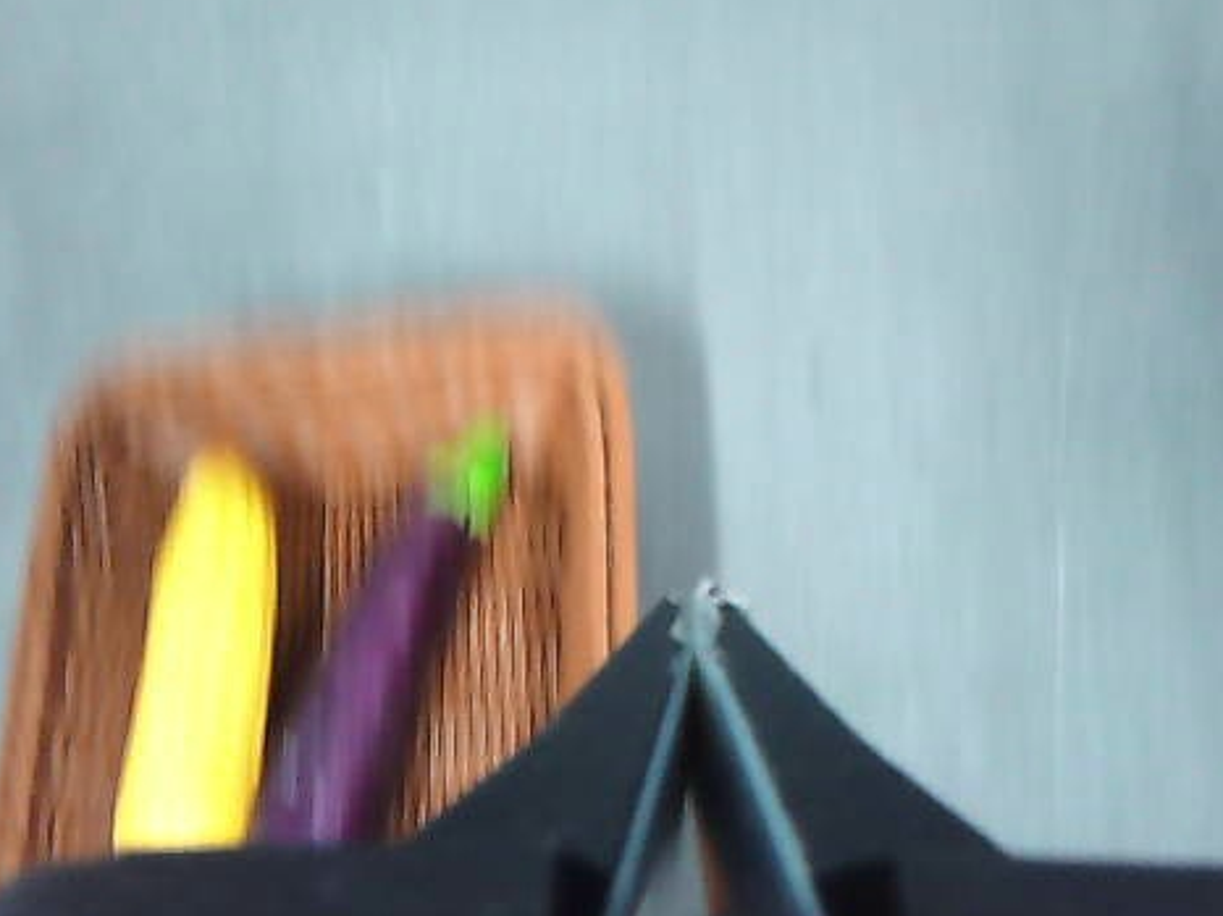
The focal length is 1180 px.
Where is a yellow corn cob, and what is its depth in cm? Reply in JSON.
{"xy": [200, 702], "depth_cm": 36.4}
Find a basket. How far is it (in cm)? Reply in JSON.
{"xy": [339, 410], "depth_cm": 40.7}
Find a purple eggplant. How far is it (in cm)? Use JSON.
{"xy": [334, 772], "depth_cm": 35.2}
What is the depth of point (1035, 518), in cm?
41.6
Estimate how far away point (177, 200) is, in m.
0.503
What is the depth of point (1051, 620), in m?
0.403
